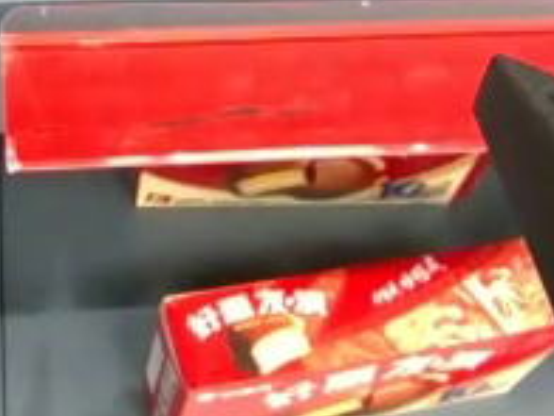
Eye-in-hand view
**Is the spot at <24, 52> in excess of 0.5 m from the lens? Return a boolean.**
false

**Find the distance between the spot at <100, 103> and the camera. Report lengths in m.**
Roughly 0.251 m from the viewpoint.

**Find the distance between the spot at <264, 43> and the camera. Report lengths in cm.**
25.3 cm, roughly.

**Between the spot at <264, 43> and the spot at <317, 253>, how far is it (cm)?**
They're about 41.9 cm apart.

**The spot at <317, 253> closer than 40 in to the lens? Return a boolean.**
true

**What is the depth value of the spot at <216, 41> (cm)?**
About 24.9 cm from the camera.

